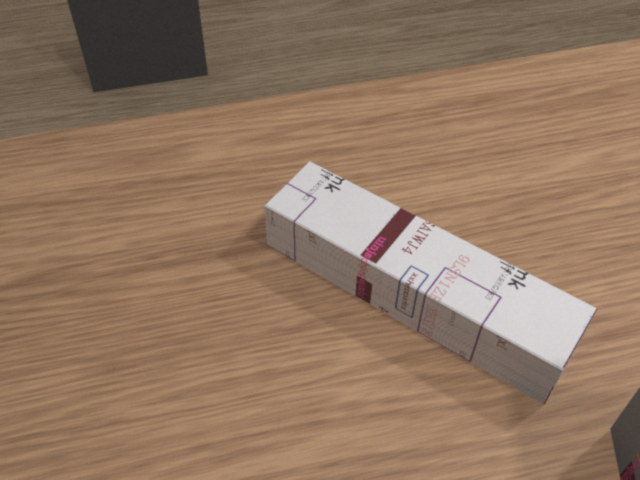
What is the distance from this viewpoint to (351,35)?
86.45 inches

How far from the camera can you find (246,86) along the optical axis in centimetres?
204.6

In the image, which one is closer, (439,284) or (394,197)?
(439,284)

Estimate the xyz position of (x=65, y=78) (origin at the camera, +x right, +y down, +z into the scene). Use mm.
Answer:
(-697, -442, 2060)

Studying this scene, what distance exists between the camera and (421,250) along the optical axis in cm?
43.6

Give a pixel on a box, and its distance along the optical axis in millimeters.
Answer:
[429, 279], 423 millimeters

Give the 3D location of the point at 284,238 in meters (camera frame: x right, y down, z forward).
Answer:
(-0.022, -0.001, 0.468)

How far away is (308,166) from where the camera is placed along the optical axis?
1.567 feet

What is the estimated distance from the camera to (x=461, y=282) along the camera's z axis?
42.1 cm

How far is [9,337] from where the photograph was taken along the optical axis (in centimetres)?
44.2

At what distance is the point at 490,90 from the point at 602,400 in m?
0.267

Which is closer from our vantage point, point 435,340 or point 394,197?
point 435,340

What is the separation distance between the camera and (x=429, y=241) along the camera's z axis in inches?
17.32

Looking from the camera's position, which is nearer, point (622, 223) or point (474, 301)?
point (474, 301)

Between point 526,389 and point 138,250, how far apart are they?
252 millimetres

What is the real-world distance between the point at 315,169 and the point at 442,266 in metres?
0.105

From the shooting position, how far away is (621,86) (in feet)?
1.943

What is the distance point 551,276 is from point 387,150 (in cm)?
14.8
